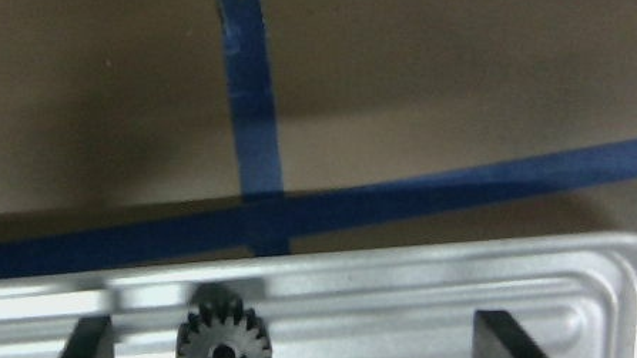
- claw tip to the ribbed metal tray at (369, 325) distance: 0.023m.
